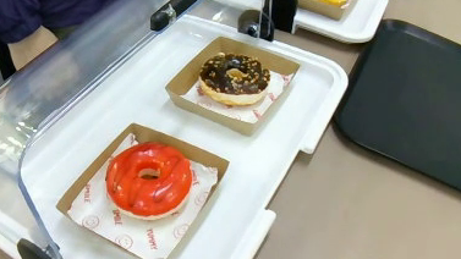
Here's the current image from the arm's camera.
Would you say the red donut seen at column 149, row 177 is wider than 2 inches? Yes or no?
Yes
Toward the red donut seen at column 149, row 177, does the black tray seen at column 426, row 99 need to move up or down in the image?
Down
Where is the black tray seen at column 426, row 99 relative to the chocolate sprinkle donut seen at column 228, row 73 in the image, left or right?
Right
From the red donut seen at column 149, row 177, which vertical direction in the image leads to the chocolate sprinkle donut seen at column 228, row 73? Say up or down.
Up
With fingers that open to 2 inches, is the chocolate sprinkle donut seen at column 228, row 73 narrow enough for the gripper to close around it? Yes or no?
No
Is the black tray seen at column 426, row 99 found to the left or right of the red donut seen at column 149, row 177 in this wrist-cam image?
Right
